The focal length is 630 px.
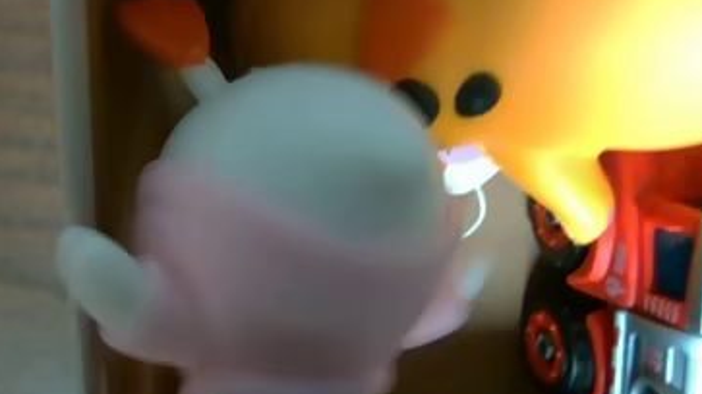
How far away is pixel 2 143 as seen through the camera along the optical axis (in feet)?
0.59

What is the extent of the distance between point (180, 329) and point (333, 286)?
0.02 meters

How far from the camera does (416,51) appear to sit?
0.12 m

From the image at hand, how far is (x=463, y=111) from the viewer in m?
0.13

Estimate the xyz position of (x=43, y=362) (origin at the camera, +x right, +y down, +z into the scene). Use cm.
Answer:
(-9.8, 5.3, 19.1)

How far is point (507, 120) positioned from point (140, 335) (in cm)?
8.5

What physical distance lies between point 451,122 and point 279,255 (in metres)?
0.06

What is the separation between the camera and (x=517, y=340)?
21.5cm

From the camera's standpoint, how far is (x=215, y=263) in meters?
0.08

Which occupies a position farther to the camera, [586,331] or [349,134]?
[586,331]

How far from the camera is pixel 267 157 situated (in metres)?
0.08

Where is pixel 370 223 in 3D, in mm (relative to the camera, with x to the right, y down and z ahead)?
(2, 3, 83)

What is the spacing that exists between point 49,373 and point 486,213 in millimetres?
150

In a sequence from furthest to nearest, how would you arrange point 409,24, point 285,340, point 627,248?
point 627,248 → point 409,24 → point 285,340

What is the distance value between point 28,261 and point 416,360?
0.13 meters

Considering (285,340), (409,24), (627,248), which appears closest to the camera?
(285,340)

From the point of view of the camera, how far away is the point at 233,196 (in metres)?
0.08

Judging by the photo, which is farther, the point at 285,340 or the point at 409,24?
the point at 409,24

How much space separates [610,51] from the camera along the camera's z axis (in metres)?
0.13

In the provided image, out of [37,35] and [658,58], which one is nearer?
[658,58]

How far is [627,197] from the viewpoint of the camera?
0.17m

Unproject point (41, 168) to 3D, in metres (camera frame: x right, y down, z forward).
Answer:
(-0.093, -0.008, 0.183)

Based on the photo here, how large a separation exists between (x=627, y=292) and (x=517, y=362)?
5.8 centimetres
